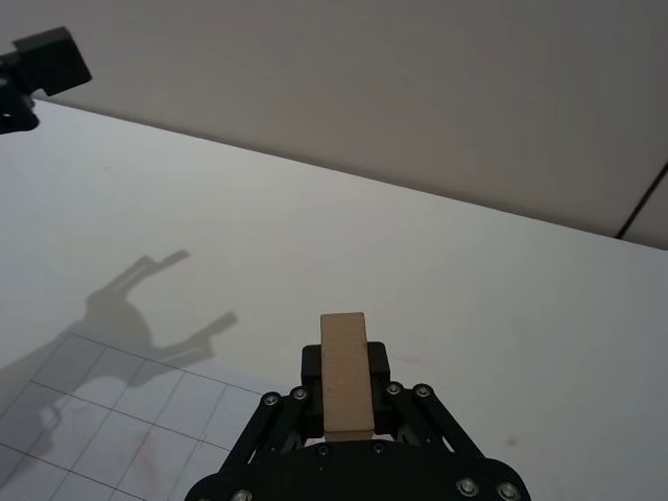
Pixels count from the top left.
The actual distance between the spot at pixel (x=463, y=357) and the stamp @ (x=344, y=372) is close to 17.1 cm.
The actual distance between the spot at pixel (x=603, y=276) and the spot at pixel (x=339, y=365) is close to 28.0 cm.
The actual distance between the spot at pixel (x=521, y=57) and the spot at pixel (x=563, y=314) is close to 19.2 cm.
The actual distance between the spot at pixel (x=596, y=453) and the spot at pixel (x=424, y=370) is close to 11.2 cm.
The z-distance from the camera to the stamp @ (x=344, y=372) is 15.0 cm.
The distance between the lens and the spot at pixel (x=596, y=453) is 24.8 cm.
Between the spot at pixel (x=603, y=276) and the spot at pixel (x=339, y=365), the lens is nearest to the spot at pixel (x=339, y=365).
